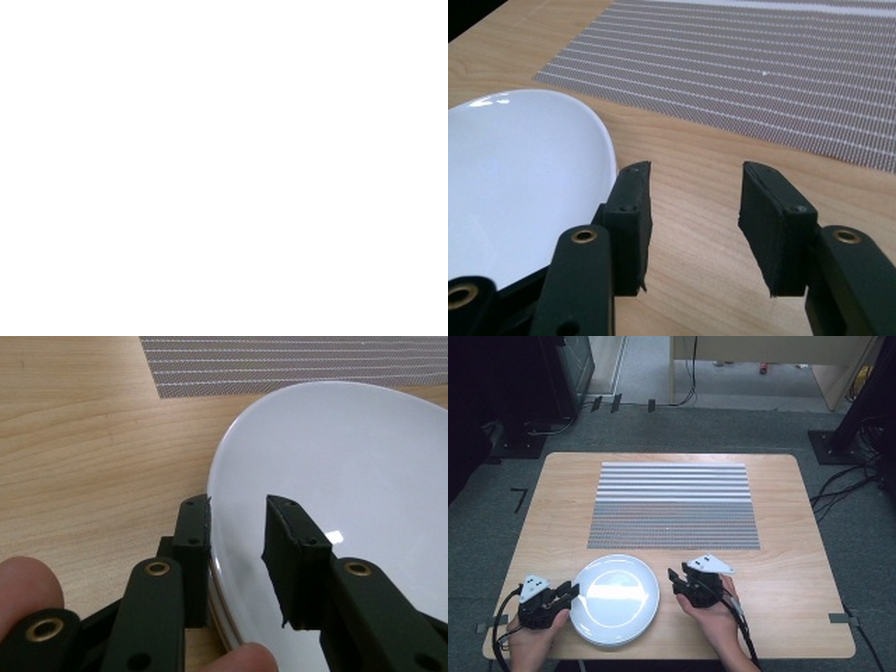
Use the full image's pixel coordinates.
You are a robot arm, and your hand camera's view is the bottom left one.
Tell me which of the striped placemat at [335, 360] and the wooden desk at [39, 440] sits nearer to the lens.

the wooden desk

What's the z-distance of the white plate at [370, 483] from the camera?

18.2 cm

Camera-to-point [182, 447] range?

17.1 cm

Please verify whether the lens is less than 4 cm from point [160, 587].

no

Say the depth of point [21, 552].

12.1 cm

